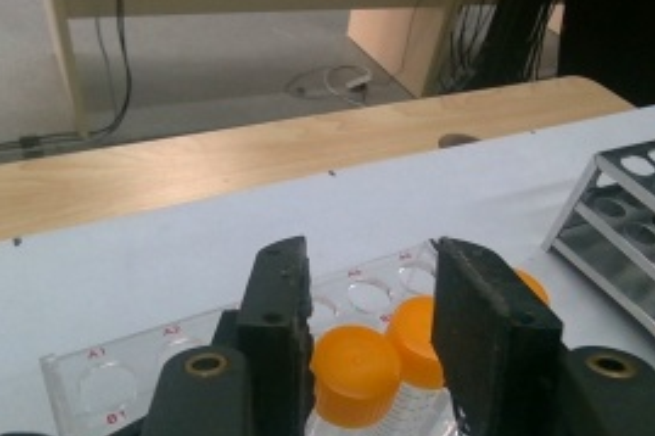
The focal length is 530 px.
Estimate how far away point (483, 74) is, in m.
1.45
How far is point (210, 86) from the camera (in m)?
1.76
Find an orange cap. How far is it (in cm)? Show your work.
Position in the image: (356, 366)
Edges: (356, 327), (356, 427)
Apparent size = 427 - 327 = 100 px
True size: about 1.9 cm
Distance from the camera = focal length * true size / apparent size = 530 * 1.9 / 100 = 10.1 cm
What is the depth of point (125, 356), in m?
0.17
